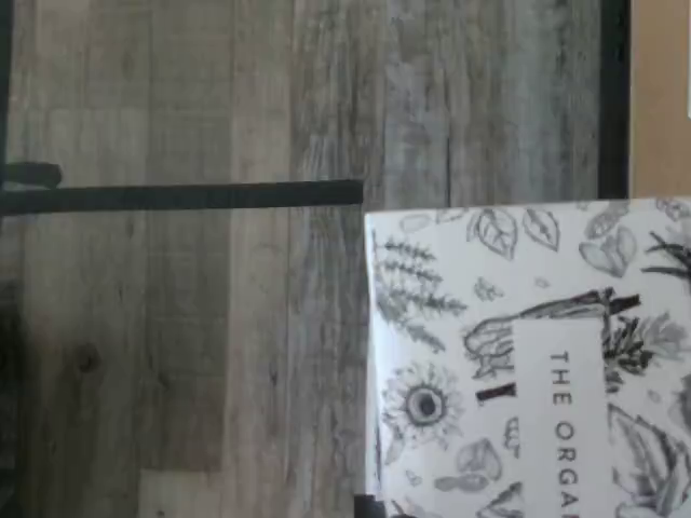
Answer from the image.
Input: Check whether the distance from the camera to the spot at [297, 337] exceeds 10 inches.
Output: Yep
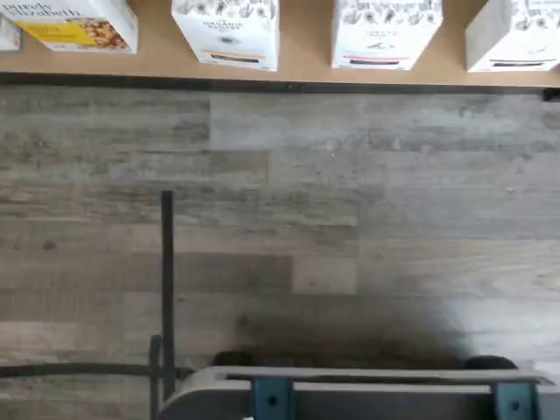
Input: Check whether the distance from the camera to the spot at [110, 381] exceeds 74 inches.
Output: Nope
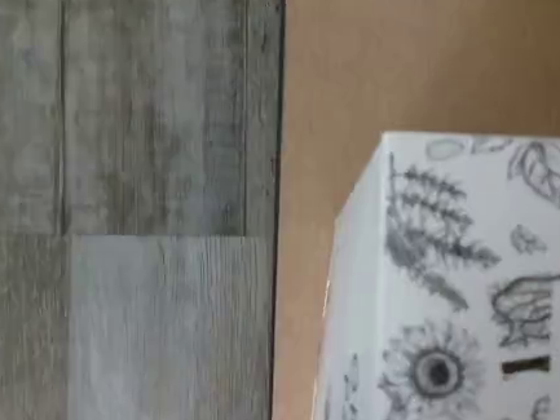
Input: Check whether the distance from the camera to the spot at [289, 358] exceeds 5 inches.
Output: Yep
